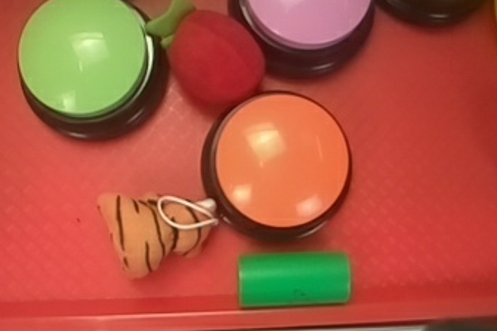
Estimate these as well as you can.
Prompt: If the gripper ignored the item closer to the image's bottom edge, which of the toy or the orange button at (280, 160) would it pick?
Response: The orange button.

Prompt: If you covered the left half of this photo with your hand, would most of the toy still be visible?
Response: No.

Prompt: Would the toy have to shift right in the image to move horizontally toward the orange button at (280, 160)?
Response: Yes.

